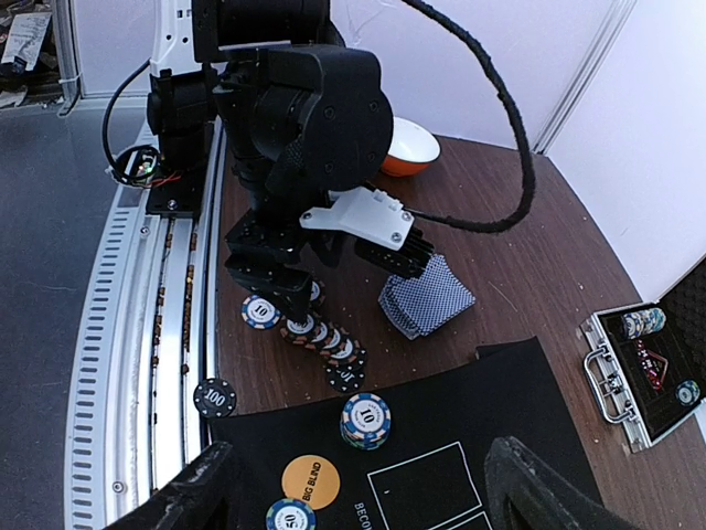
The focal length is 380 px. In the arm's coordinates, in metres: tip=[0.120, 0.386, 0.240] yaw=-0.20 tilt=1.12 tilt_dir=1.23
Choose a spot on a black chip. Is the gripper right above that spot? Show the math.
Black chip: at (214, 394)
Going straight down, the gripper lands at: (294, 502)
Offset right in the image ~ -0.075 m
Offset up in the image ~ 0.088 m
Image right, in the arm's axes = (cos(yaw), sin(yaw)) = (cos(-0.20), sin(-0.20)) = (0.980, -0.199)
Image up, in the arm's axes = (-sin(yaw), cos(yaw)) = (0.199, 0.980)
Move = offset right * image right + offset up * image up = -0.075 * (0.980, -0.199) + 0.088 * (0.199, 0.980) = (-0.056, 0.101) m
Goal = tip + move = (0.120, 0.386) + (-0.056, 0.101) = (0.064, 0.487) m
Distance to move = sqrt((-0.056)**2 + 0.101**2) = 0.115 m
Lined up (within 0.02 m)? 0.115 >= 0.02, so no
